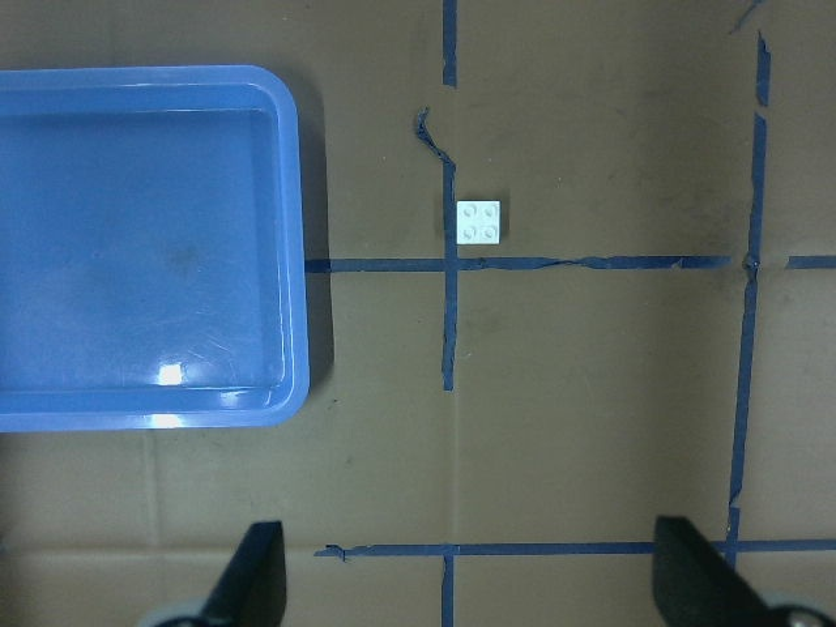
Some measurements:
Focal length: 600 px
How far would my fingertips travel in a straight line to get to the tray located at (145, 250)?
40.4 centimetres.
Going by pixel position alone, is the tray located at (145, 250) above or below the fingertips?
Above.
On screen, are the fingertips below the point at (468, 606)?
No.
